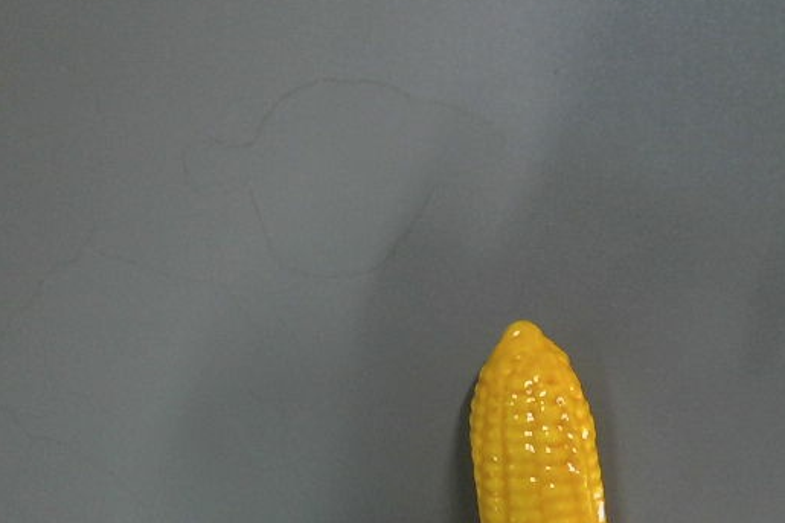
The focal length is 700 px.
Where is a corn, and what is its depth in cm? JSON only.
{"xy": [532, 427], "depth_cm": 19.9}
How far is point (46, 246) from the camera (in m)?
0.24
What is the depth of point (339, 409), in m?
0.24
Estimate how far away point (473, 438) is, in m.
0.21
